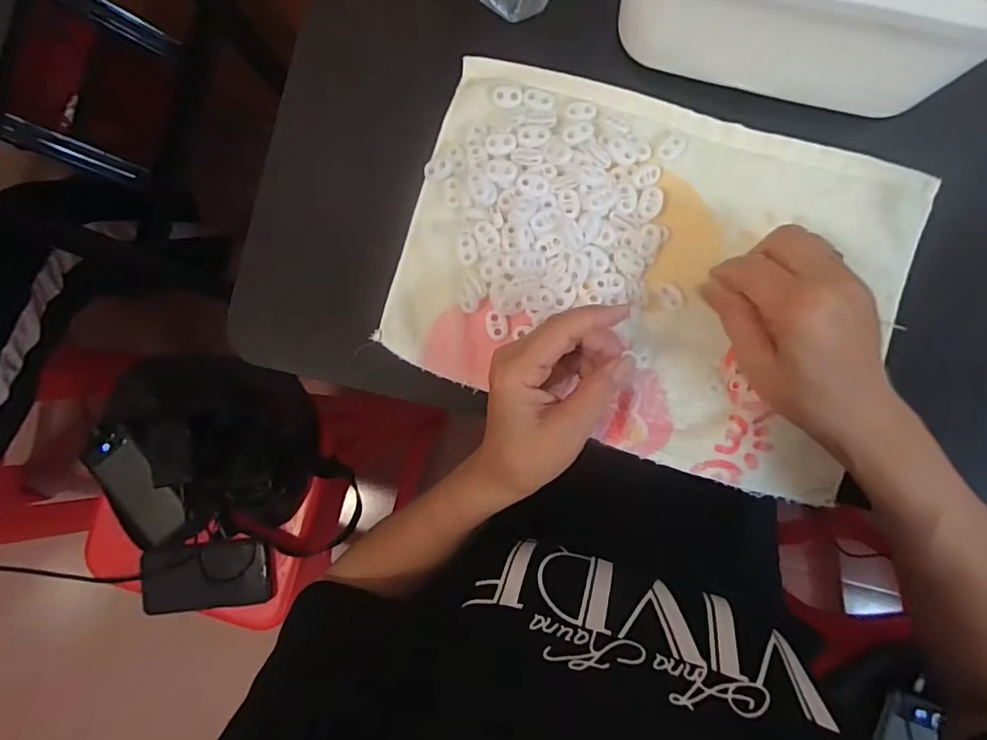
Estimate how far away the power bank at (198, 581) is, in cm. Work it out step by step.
Edges: (140, 582), (271, 569)
Real span ≈ 16.3 cm
Span in the image = √((271 - 140)² + (582 - 569)²) = 132 px
Focal length ≈ 530 px
Depth = focal length · real span / span in the image = 530 · 16.3 / 132 = 65.4 cm
